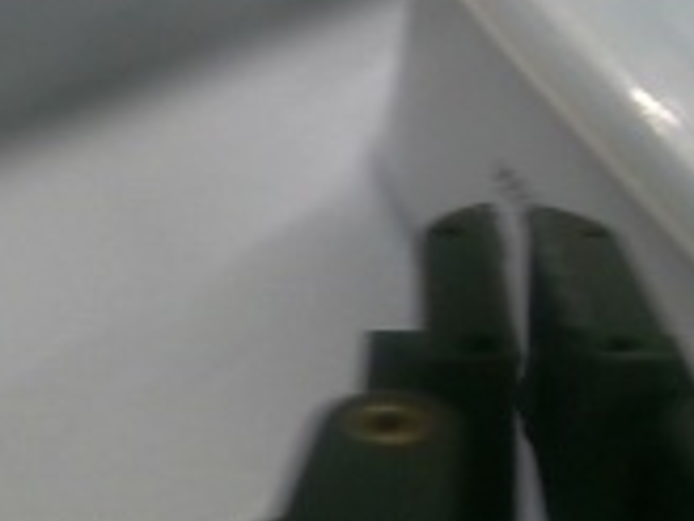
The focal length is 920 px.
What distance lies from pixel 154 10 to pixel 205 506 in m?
0.094

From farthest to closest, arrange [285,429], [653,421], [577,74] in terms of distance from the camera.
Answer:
[285,429] → [577,74] → [653,421]

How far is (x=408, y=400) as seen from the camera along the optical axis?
0.079 metres

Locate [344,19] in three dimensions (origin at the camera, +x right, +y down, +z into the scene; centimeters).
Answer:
(0.0, -4.7, 18.2)

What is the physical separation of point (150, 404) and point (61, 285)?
24mm

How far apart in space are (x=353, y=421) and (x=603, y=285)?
3.4 cm

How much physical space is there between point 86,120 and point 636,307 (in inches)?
4.19

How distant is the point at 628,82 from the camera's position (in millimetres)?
97

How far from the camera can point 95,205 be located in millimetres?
154

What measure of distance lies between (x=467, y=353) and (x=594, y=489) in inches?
0.67

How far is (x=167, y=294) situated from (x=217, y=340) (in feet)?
0.037

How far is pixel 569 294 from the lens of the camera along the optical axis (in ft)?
0.303

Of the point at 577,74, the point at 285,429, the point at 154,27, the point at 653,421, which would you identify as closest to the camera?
the point at 653,421

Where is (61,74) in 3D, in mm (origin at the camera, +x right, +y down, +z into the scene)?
(-49, -32, 167)

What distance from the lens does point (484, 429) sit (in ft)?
0.269

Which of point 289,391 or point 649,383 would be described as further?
point 289,391

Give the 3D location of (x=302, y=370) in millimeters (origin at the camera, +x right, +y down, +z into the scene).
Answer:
(-7, 17, 144)

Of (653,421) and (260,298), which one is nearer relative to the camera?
(653,421)

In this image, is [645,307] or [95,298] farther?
[95,298]

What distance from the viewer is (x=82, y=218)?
153 mm

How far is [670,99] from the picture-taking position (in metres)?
0.096

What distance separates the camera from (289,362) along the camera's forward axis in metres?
0.144

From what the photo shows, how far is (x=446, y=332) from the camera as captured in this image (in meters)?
0.088
